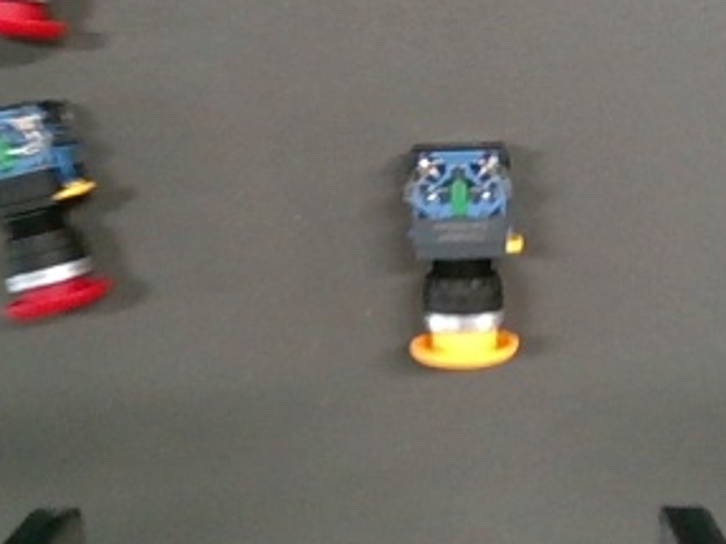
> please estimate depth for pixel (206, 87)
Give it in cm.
I'd estimate 37 centimeters.
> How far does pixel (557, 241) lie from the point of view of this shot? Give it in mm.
About 368 millimeters from the camera.
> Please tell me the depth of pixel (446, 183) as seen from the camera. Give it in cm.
Approximately 34 centimeters.
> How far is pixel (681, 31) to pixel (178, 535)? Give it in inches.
I'd say 11 inches.
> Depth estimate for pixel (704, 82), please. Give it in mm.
348 millimeters, roughly.
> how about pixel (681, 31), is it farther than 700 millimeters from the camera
no
